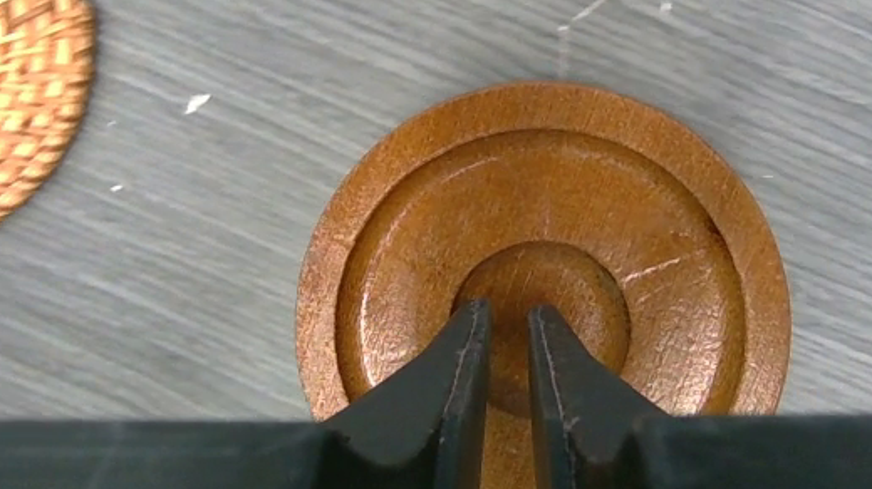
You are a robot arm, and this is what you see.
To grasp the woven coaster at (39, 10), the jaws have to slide left.
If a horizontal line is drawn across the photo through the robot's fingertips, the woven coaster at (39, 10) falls above it.
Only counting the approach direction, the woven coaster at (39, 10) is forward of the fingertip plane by 0.051 m.
